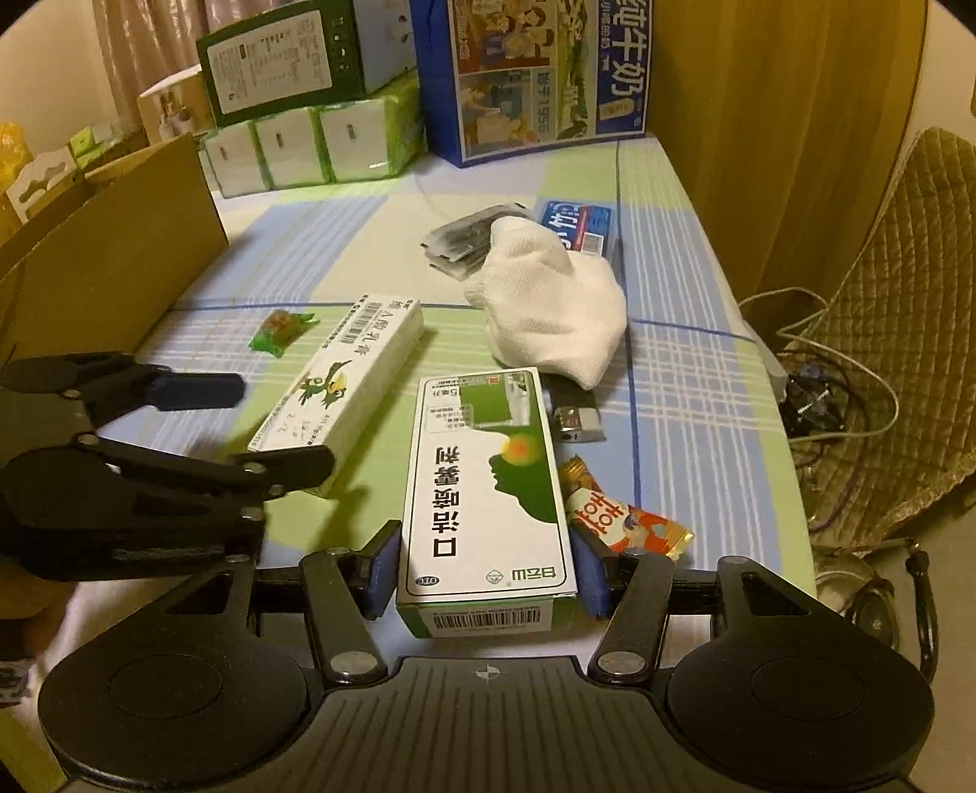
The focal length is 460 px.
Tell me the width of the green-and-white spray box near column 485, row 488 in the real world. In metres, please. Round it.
0.05 m
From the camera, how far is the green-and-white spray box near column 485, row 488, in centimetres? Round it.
14 cm
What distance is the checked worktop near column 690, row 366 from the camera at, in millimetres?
252 mm
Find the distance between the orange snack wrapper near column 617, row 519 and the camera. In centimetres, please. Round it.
17 cm
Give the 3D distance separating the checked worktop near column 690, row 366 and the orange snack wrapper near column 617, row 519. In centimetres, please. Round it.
13 cm
